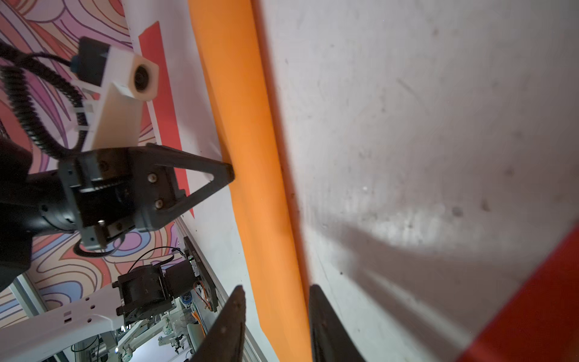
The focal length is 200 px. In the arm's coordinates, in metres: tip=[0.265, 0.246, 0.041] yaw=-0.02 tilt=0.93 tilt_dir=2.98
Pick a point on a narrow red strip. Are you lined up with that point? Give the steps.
Narrow red strip: at (513, 340)
Spot straight below the gripper: (326, 265)
Error right in the picture ≈ 0.066 m
Error up in the picture ≈ 0.022 m, ignoring height (the point only appears below the landing spot because of the viewpoint)
Picture right, in the arm's axes = (cos(yaw), sin(yaw)) = (cos(-0.02), sin(-0.02)) = (1.000, -0.020)
Picture up, in the arm's axes = (-sin(yaw), cos(yaw)) = (0.020, 1.000)
Move = error right × picture right + error up × picture up = 0.066 × (1.000, -0.020) + 0.022 × (0.020, 1.000) = (0.066, 0.021) m
Goal = tip + move = (0.265, 0.246) + (0.066, 0.021) = (0.331, 0.267) m
Distance to move = √(0.066² + 0.021²) = 0.069 m
Lined up (within 0.02 m)? 0.069 ≥ 0.02, so no
